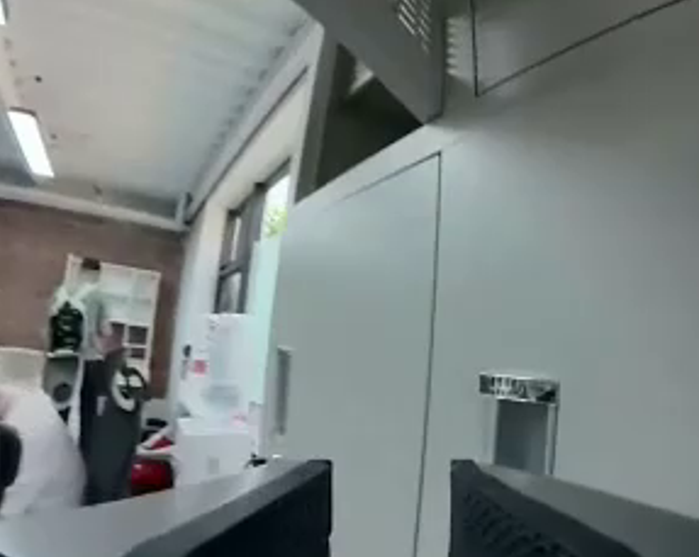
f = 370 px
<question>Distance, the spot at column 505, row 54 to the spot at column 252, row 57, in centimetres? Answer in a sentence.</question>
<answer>As the crow flies, the spot at column 505, row 54 to the spot at column 252, row 57 is 238.2 cm.</answer>
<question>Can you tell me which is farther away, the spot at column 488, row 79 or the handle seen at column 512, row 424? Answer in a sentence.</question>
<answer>Measured from the camera, the farther of the spot at column 488, row 79 and the handle seen at column 512, row 424 is the spot at column 488, row 79.</answer>
